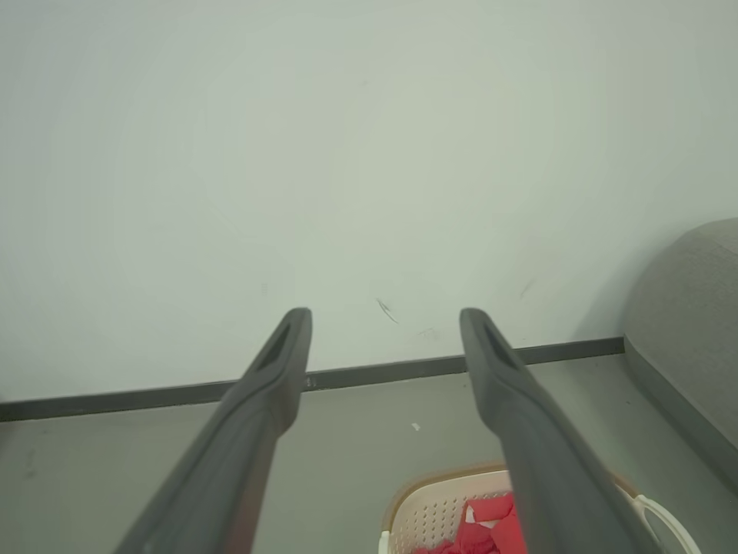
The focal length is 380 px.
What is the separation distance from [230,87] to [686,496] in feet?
2.738

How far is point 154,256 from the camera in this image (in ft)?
1.832

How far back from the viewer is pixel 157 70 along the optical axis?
1.413ft

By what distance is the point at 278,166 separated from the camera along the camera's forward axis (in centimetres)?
50.1

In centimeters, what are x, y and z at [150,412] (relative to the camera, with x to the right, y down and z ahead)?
(-37.4, 23.2, 66.5)

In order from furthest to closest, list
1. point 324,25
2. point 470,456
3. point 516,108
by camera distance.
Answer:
point 470,456 → point 516,108 → point 324,25

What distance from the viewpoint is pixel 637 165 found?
535 mm

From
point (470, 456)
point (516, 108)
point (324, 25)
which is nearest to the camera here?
point (324, 25)

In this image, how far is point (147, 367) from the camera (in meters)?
0.673

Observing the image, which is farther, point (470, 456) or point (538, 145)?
point (470, 456)

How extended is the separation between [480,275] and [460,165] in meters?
0.199

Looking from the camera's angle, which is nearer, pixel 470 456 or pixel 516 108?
pixel 516 108

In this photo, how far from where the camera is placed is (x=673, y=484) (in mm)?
527

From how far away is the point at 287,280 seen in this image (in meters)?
0.599

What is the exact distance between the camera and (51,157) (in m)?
0.472

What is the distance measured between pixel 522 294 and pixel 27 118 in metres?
0.744

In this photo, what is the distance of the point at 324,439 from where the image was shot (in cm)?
61.5

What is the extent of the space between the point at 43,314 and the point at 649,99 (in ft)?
3.122

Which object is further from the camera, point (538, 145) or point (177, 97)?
point (538, 145)

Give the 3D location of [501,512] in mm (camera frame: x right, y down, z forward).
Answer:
(148, 264, 415)

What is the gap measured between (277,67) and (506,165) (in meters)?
0.327

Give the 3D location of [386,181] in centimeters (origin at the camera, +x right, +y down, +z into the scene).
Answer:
(2.4, -13.4, 52.4)

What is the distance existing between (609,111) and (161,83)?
578 millimetres
